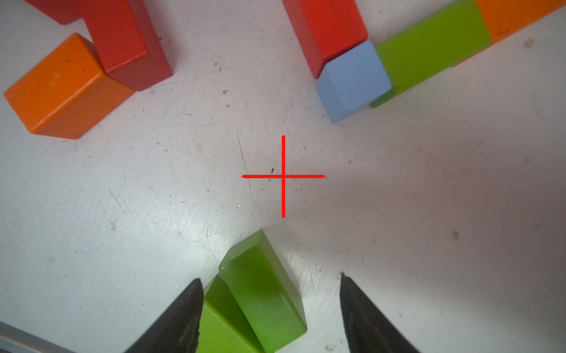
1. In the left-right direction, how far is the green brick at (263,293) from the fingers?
0.008m to the left
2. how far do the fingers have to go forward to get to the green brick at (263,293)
roughly 0.019m
